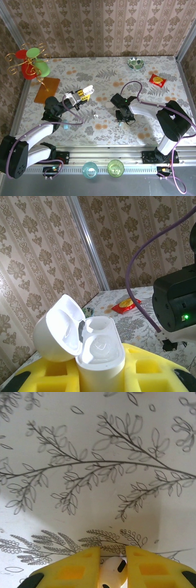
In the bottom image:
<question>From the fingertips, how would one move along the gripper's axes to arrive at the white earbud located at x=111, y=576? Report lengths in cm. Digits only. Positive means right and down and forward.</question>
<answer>-0.1, 0.3, -1.2</answer>
